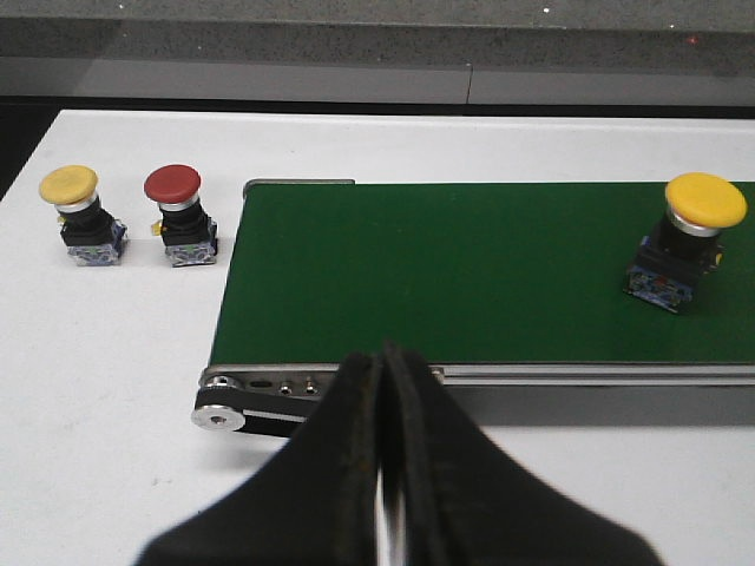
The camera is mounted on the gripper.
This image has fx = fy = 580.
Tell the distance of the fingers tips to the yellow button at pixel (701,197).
The distance separating the yellow button at pixel (701,197) from the fingertips is 26.8 cm.
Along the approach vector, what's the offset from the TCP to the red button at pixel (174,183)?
The forward offset of the red button at pixel (174,183) from the gripper's fingertips along the approach axis is 30.4 cm.
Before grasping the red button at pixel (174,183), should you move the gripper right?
no
